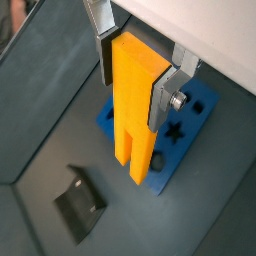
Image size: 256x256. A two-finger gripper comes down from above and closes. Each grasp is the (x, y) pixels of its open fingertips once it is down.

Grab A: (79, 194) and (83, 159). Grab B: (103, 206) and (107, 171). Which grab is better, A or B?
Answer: A

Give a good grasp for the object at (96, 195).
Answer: [[83, 193], [93, 175]]

